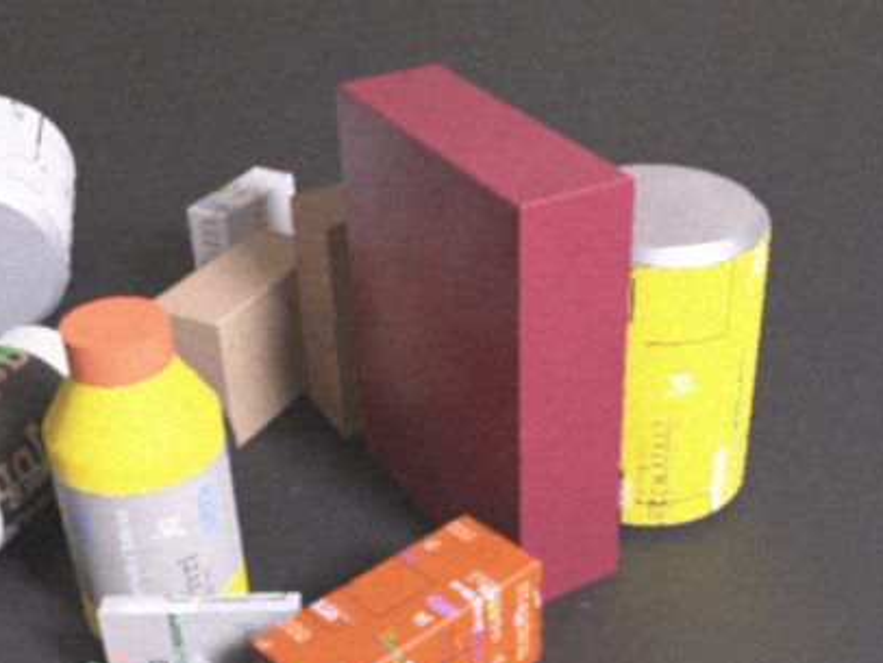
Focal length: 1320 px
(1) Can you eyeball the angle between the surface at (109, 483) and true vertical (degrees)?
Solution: 0
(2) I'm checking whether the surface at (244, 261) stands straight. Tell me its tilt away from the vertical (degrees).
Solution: 90
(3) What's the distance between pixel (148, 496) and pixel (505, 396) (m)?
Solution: 0.108
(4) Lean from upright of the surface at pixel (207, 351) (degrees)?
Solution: 0
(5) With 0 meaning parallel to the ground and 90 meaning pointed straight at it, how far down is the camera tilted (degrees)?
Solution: 30
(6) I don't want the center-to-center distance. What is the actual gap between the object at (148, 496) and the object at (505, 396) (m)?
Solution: 0.069
